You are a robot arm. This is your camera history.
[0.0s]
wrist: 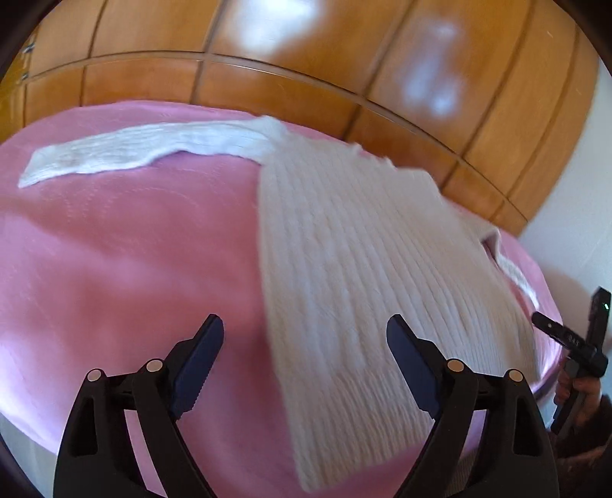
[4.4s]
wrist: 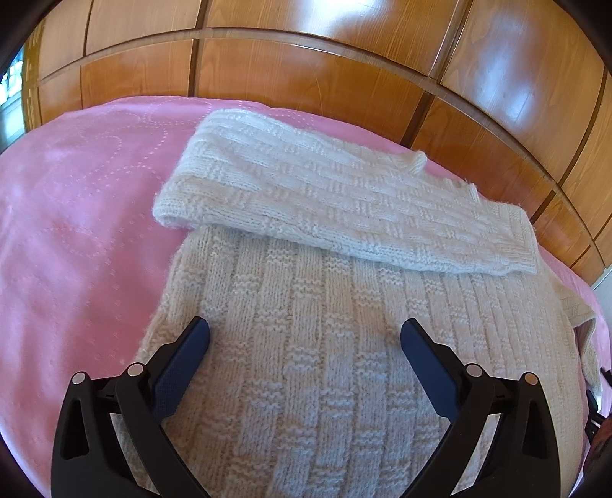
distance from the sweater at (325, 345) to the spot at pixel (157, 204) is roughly 5 inches
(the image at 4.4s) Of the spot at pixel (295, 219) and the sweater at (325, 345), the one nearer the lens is the sweater at (325, 345).
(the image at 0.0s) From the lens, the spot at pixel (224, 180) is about 10 inches away.
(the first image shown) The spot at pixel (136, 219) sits 6 inches from the camera.
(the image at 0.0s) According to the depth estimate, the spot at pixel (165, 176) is 9 inches from the camera.
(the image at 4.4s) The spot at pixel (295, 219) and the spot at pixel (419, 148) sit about 13 inches from each other.
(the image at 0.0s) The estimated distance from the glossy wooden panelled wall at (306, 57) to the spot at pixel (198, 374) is 23 inches.
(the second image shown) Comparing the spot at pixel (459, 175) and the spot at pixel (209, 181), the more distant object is the spot at pixel (459, 175).
